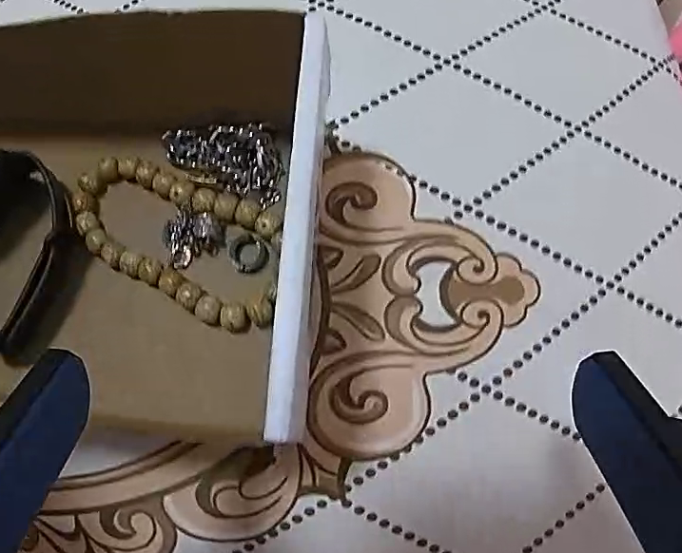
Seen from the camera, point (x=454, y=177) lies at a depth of 21.7 cm.
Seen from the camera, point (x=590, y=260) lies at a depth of 20.8 cm.
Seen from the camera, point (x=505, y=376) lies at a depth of 19.7 cm.
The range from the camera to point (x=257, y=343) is 19.8 cm.
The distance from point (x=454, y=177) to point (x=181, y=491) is 15.1 cm.
